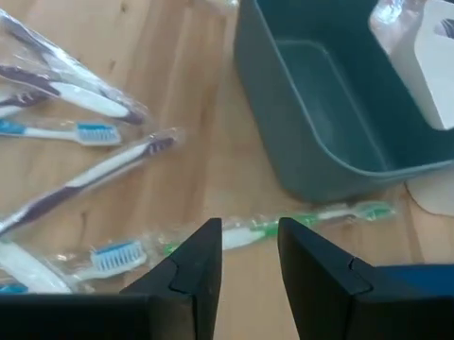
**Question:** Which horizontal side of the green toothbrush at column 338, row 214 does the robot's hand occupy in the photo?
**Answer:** left

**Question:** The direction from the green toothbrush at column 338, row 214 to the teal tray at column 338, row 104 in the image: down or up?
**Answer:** up

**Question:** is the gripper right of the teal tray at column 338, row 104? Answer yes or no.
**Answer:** no

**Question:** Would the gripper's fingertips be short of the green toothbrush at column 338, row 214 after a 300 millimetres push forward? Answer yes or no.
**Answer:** no

